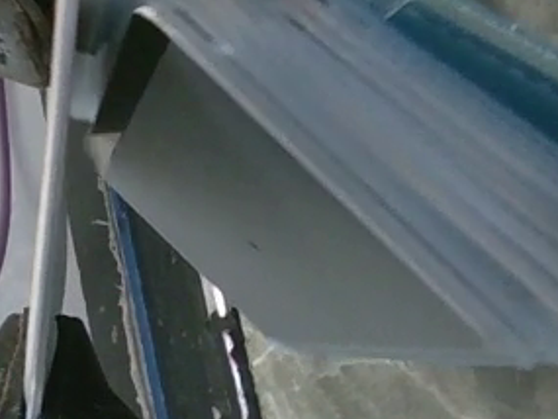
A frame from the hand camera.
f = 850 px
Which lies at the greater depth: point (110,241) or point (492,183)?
point (110,241)
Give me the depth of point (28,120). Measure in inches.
17.1 inches
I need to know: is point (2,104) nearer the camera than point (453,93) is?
no
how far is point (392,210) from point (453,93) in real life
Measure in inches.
0.7 inches
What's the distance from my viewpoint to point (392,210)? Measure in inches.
4.9 inches
